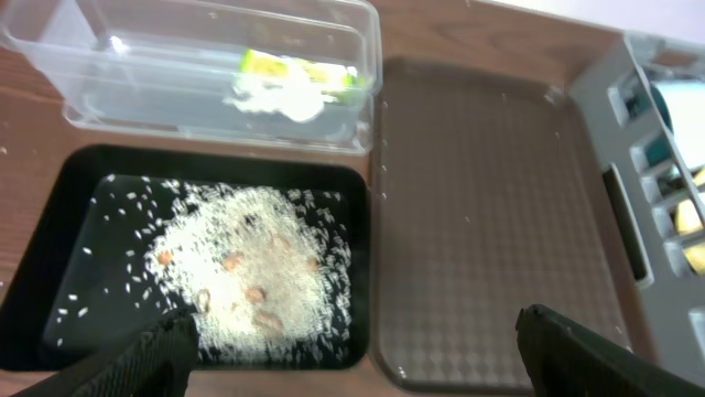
Q1. How far in the gripper's pointing direction does the black tray at (30,353) lie beyond the fingertips? Reply in plain English.
A1. In the pointing direction, the distance still to close between the jaws and the black tray at (30,353) is 118 mm.

Q2. Quick one: is the black tray at (30,353) leftward of the tool tip? Answer yes or no.
A2. yes

Q3. Identify whether the end effector should move up or down in the wrist image to point at the black tray at (30,353). Reply in plain English.
A3. Judging by the wrist camera, the tool tip reaches alignment with the black tray at (30,353) by moving down.

